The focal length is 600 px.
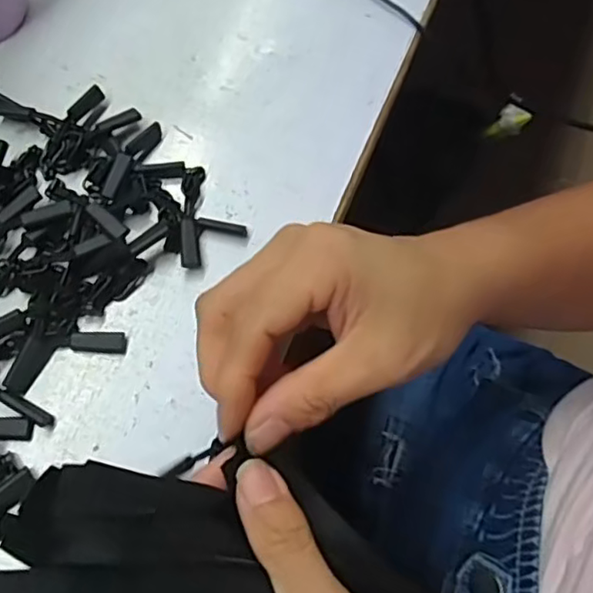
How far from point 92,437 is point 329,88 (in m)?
0.216

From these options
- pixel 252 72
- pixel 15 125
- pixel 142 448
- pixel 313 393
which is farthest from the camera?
pixel 252 72

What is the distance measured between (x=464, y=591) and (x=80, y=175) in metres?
0.275

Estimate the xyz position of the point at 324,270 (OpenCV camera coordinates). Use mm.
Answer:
(8, -10, 207)

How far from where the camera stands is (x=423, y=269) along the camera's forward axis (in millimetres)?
222

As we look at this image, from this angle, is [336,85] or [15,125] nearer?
[15,125]

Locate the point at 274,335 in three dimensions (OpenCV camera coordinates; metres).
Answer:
(-0.009, 0.012, 0.206)

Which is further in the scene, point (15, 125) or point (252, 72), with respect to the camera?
point (252, 72)

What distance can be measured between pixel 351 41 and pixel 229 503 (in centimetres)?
25.7

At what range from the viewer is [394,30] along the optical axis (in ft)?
1.132

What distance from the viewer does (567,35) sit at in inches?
82.83

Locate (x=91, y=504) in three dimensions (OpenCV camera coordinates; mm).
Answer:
(-60, 58, 175)

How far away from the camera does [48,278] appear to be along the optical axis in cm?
27.3

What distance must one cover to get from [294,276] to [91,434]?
119 millimetres

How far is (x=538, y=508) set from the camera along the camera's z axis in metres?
0.318

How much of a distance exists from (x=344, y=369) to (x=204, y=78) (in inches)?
7.64

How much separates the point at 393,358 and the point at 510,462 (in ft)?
0.590

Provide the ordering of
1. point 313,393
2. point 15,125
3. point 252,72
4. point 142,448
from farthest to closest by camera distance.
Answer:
1. point 252,72
2. point 15,125
3. point 142,448
4. point 313,393

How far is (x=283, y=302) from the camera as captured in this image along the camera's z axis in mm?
205

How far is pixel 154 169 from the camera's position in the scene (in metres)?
0.292

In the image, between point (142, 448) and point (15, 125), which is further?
point (15, 125)

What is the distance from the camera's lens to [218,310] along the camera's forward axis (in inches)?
8.82

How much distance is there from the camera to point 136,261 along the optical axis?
274 millimetres
